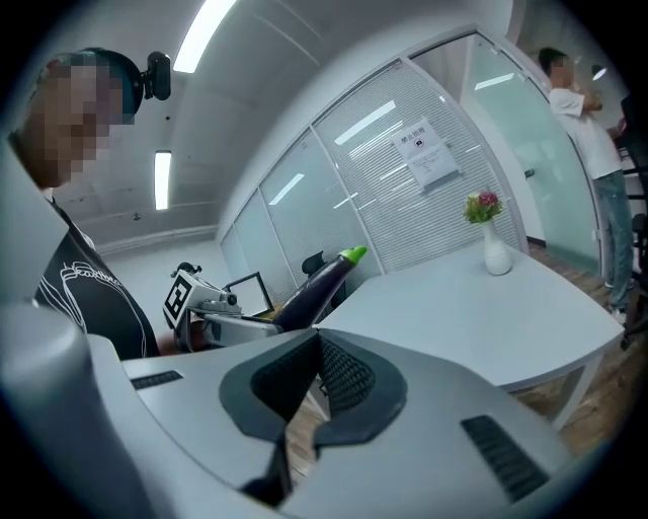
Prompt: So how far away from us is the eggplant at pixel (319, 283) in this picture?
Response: About 16 cm.

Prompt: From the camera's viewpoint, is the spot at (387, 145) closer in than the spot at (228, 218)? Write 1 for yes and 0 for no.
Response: 1

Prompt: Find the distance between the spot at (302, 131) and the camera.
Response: I'd estimate 136 cm.

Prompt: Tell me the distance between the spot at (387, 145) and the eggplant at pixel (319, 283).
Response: My estimate is 132 cm.

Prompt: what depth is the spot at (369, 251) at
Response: 130 cm from the camera.

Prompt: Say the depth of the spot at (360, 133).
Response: About 108 cm.

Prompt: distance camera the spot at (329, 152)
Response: About 129 cm.

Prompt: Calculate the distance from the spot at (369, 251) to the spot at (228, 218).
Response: ~283 cm

